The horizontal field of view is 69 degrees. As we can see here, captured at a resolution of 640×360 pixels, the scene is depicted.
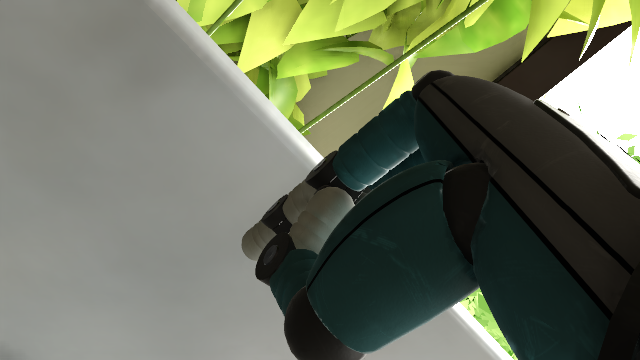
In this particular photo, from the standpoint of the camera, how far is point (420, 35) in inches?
15.88

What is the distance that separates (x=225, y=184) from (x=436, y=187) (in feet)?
0.54

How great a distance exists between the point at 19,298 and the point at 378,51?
31.7 cm

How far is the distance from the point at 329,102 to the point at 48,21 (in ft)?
1.23

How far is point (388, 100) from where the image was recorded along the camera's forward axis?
16.69 inches

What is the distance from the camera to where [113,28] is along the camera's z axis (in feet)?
0.60

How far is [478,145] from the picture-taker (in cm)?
8.2

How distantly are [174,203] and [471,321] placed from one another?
7.67 inches

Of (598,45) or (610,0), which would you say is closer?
(610,0)

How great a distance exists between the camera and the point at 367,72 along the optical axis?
52.9cm

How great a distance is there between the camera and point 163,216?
0.24m

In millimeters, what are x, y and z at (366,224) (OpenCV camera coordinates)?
(8, 8, 82)

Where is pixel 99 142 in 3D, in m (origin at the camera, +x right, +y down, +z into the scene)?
(-0.102, -0.017, 0.215)

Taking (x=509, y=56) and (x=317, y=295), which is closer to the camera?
(x=317, y=295)

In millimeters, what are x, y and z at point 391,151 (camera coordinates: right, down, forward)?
(19, -8, 125)

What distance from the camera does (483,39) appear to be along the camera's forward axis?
1.141ft

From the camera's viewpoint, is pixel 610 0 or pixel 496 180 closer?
pixel 496 180

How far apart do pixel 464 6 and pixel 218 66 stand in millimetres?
222

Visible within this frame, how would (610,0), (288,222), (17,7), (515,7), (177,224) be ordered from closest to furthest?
(288,222)
(17,7)
(177,224)
(515,7)
(610,0)

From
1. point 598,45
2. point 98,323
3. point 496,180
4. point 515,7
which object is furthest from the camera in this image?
point 598,45

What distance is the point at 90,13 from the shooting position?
0.18m

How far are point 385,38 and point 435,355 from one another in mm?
286

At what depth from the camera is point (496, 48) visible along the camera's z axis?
53.1cm
